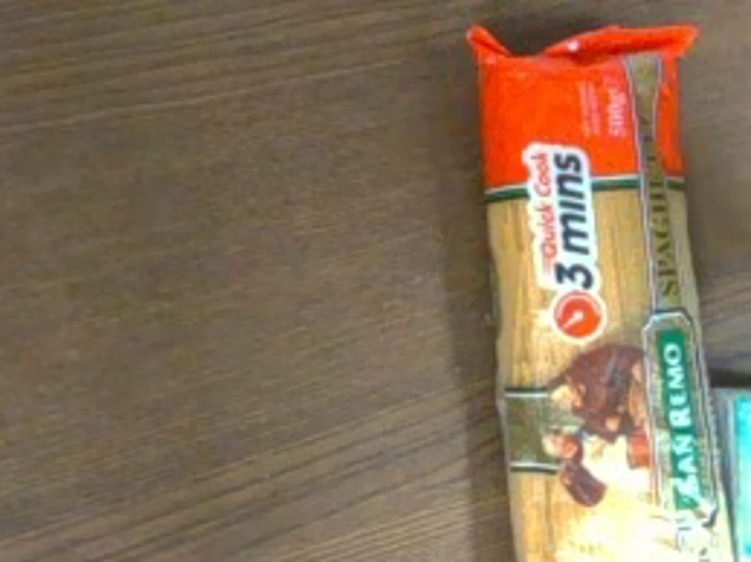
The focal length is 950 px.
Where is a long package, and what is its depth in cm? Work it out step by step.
Location: (604, 389)
Opposite edges: (500, 378), (702, 361)
Size in pixels = √((702 - 500)² + (378 - 361)²) = 203 px
Actual size ≈ 7.8 cm
Depth = focal length × actual size / size in pixels = 950 × 7.8 / 203 = 36.5 cm
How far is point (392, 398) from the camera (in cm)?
37.5
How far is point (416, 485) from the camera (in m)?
0.371
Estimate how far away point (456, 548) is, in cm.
37.0
